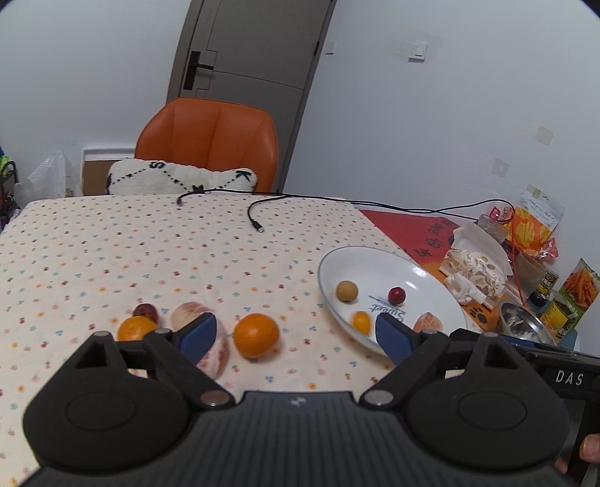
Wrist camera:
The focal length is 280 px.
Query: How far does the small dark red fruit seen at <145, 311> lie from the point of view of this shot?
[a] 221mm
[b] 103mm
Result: [a]
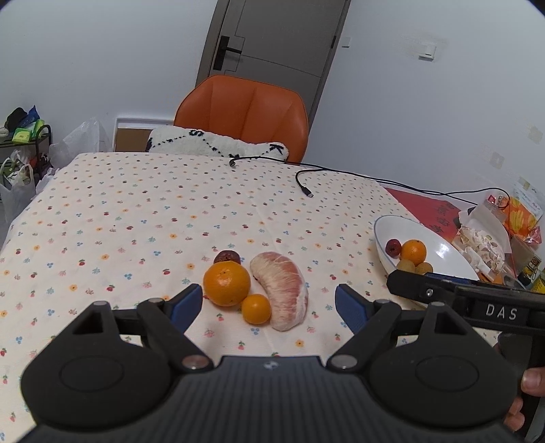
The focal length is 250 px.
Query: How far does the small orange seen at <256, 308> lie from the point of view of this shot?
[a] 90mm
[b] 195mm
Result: [b]
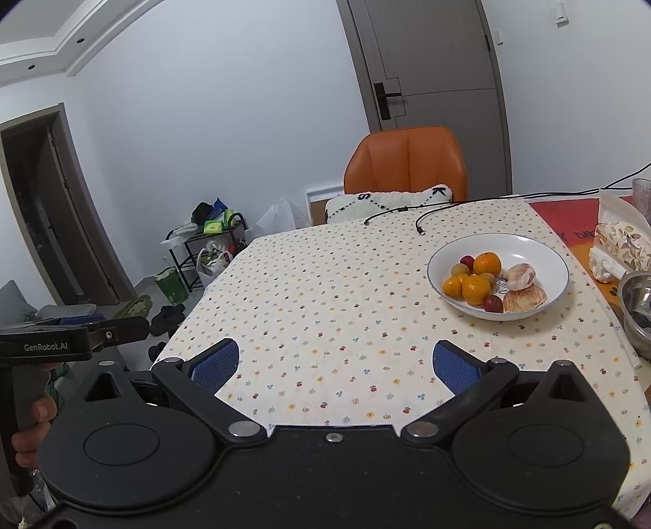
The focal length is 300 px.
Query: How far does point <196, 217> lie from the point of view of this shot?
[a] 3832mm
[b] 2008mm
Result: [b]
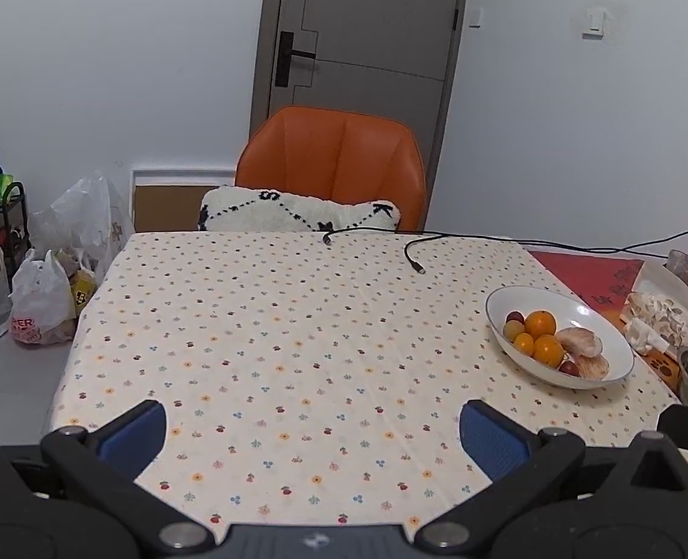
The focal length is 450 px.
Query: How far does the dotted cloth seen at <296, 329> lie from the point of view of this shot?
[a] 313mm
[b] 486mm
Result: [b]
